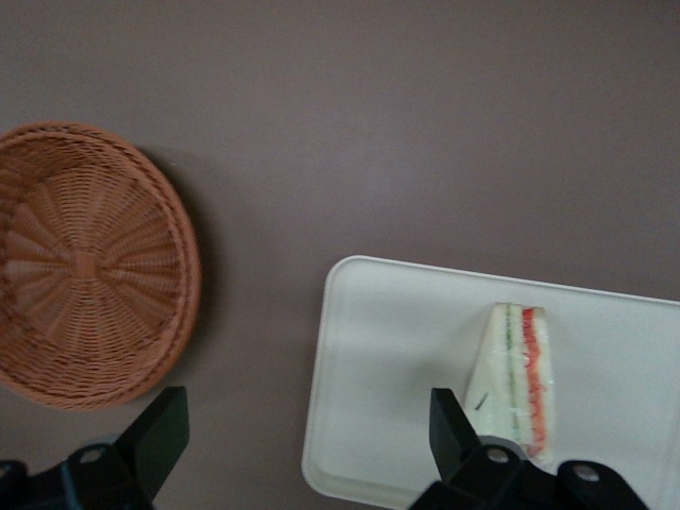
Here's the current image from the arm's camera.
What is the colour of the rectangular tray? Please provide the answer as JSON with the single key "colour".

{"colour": "white"}

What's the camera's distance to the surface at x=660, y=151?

Approximately 37.7 centimeters

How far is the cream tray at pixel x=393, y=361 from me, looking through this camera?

Approximately 42.7 centimeters

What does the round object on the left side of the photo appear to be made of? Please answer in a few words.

Woven wicker or a similar material

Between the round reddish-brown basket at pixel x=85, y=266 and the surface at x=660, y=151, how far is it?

Approximately 59.0 centimeters

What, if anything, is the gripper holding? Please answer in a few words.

Nothing appears to be held

